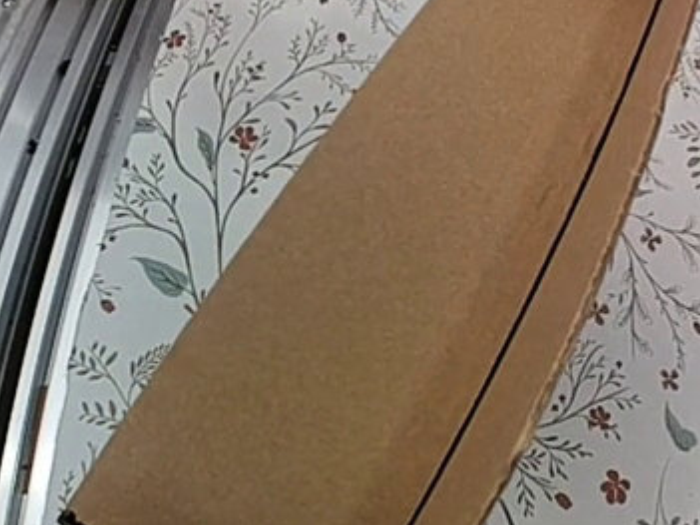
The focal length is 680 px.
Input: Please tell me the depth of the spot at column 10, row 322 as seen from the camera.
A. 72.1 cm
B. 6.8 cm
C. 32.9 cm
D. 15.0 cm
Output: C. 32.9 cm
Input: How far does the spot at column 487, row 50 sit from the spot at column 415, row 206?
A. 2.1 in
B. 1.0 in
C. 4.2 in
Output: A. 2.1 in
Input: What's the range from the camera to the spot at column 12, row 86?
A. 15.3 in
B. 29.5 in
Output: A. 15.3 in
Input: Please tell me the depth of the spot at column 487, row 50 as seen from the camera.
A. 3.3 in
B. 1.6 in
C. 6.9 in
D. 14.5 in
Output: C. 6.9 in
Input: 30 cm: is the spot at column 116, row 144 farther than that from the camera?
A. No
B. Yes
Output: B. Yes
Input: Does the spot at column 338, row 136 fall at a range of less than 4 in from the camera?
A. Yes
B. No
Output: B. No
